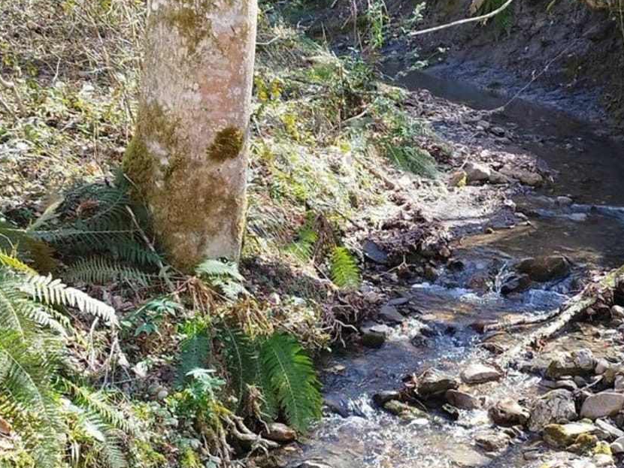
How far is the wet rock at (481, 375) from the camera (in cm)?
689.5
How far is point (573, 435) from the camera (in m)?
6.10
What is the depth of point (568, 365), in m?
6.90
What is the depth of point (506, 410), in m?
6.41
